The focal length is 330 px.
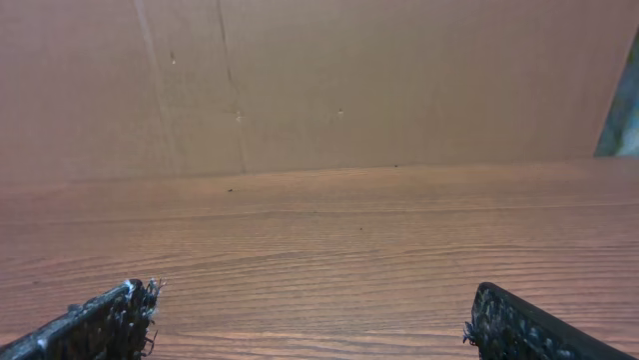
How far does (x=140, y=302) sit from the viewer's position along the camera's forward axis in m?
0.087

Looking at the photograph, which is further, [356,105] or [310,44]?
[356,105]

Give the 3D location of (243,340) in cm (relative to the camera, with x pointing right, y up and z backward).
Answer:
(-6.9, -15.1, -30.1)

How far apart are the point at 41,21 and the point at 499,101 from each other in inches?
32.11

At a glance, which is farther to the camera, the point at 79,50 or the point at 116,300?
the point at 79,50

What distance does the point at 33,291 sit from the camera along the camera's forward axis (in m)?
0.381

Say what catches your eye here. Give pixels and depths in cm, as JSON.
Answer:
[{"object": "plain brown wall", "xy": [400, 81], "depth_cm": 56.8}]

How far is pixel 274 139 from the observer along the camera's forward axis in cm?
62.4

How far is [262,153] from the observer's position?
637mm

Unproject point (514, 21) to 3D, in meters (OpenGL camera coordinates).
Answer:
(0.321, 0.254, -0.520)

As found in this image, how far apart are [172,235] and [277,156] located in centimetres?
24.9

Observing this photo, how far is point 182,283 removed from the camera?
0.375 m

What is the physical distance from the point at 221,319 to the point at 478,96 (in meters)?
0.540

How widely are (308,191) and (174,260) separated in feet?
0.779

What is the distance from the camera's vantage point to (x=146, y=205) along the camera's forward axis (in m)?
0.558

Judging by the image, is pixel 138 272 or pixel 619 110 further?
pixel 619 110

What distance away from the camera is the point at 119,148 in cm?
64.8

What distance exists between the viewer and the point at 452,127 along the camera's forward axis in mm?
597
